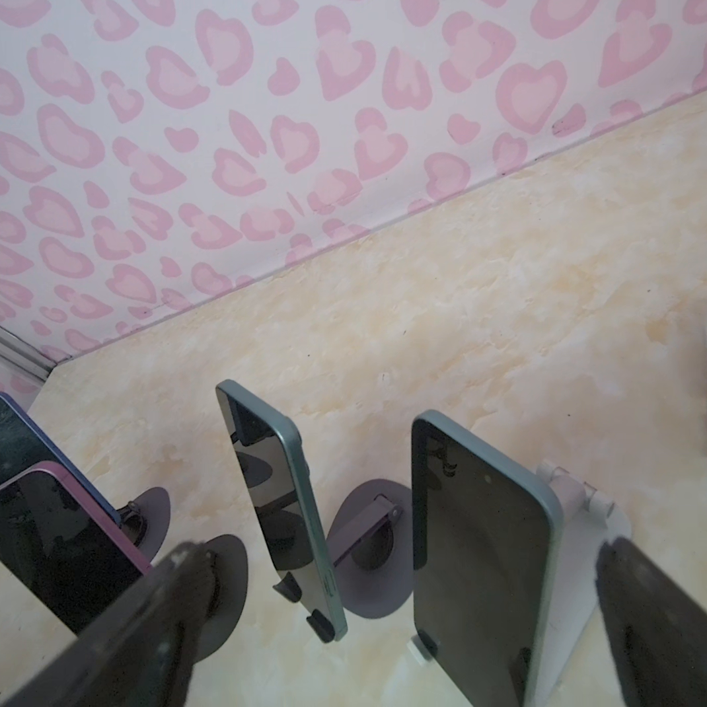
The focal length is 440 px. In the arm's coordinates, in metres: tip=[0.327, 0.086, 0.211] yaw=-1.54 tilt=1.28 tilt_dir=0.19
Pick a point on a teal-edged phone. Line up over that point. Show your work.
Teal-edged phone: pixel (267, 454)
Where the gripper would land: (538, 660)
Gap right in the picture: about -0.100 m
Gap up in the picture: about 0.075 m
Picture right, in the arm's axes = (cos(yaw), sin(yaw)) = (cos(-1.54), sin(-1.54)) = (0.031, -1.000)
Picture up, in the arm's axes = (-sin(yaw), cos(yaw)) = (1.000, 0.031)
Move = gap right * picture right + gap up * picture up = -0.100 * (0.031, -1.000) + 0.075 * (1.000, 0.031) = (0.072, 0.102) m
New position = tip + move = (0.327, 0.086) + (0.072, 0.102) = (0.399, 0.188) m
Length of the move = sqrt(0.072^2 + 0.102^2) = 0.125 m
Lined up to begin with (within 0.02 m)? 0.125 >= 0.02, so no
